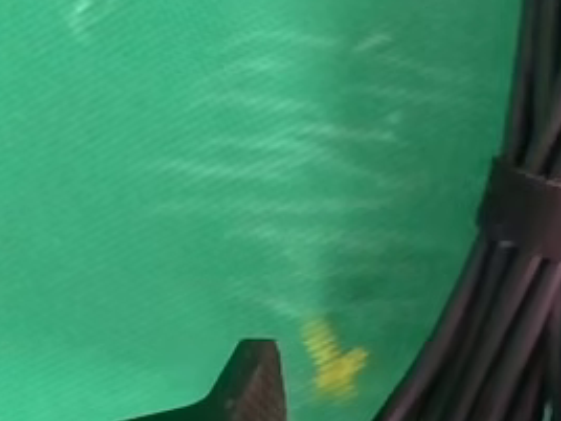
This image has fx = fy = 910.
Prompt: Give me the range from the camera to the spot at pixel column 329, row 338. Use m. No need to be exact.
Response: Approximately 0.17 m.

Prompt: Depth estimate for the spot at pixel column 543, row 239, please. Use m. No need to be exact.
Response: Approximately 0.14 m.

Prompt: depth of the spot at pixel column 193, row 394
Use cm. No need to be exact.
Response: Approximately 18 cm.

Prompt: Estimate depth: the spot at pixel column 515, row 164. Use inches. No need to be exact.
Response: Approximately 6 in.

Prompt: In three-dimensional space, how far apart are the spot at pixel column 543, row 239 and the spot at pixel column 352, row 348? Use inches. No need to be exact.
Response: Approximately 2 in.

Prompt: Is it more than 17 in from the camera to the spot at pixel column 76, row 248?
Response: No.

